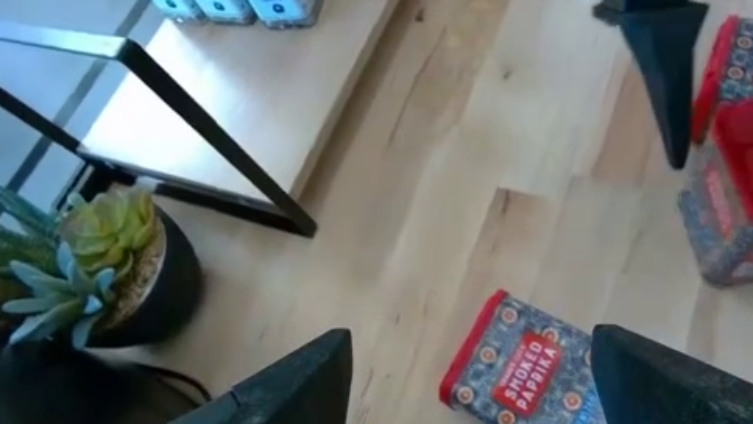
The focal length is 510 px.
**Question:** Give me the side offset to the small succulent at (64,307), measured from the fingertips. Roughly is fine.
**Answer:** 20 centimeters to the left

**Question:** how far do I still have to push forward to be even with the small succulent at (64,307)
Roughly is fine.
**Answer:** 15 centimeters

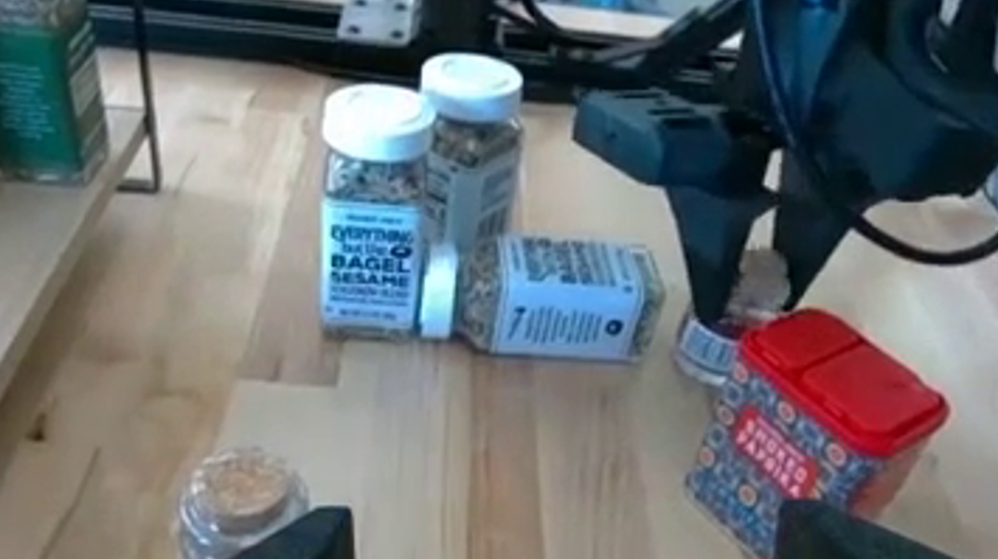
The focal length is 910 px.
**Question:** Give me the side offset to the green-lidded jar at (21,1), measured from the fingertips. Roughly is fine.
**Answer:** 19 centimeters to the left

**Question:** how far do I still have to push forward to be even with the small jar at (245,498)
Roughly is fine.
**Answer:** 15 centimeters

